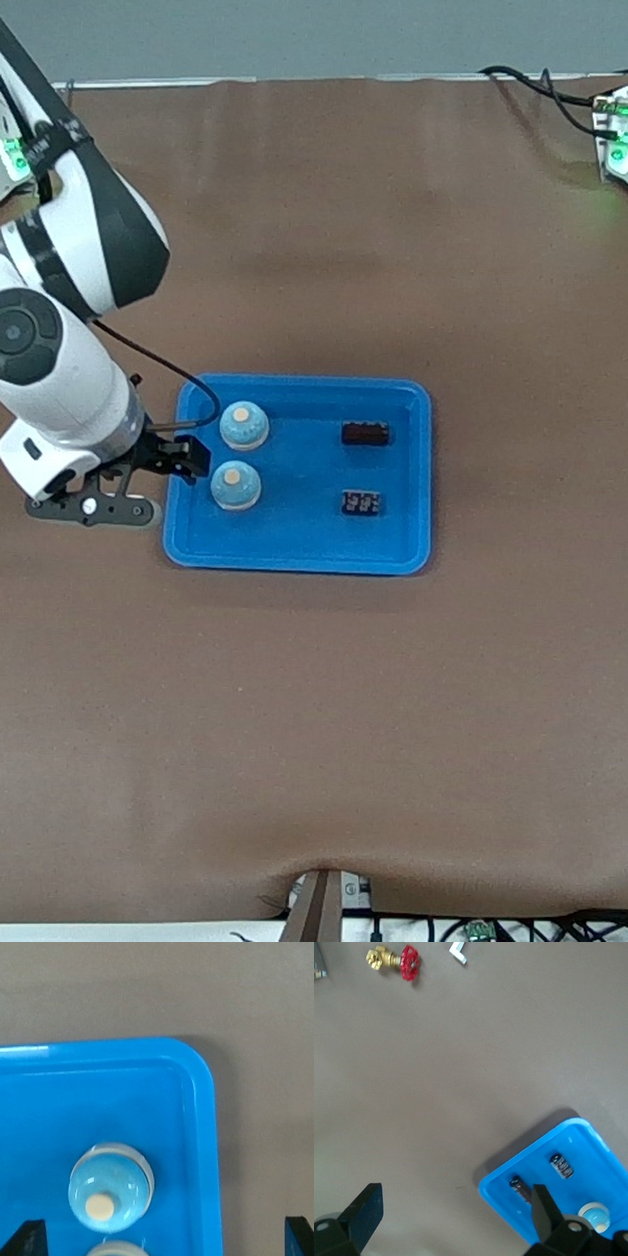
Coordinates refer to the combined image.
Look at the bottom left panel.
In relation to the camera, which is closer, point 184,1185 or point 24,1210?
point 184,1185

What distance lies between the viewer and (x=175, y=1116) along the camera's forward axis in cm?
30.7

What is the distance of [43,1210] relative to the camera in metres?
0.344

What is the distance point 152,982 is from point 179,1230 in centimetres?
19.6

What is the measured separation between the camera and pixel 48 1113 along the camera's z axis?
0.323m

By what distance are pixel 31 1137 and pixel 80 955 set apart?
0.146m

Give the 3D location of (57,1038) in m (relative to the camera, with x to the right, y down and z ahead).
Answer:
(-0.075, -0.046, 0.310)

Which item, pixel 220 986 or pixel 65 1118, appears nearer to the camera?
pixel 220 986

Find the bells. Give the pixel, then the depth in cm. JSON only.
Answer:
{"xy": [112, 1187], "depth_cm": 29.1}

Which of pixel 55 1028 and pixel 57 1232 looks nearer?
pixel 55 1028

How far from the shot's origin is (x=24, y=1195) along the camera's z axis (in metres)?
0.343

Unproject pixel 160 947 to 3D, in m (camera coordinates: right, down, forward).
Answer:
(0.002, -0.108, 0.284)

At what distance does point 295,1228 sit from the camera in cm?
13.5

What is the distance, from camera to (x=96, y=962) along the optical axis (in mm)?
293

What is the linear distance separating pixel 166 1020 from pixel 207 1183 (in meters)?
0.121

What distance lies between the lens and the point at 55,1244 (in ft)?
1.148

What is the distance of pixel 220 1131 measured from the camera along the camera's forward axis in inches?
12.13

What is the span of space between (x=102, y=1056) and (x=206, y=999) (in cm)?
8.5
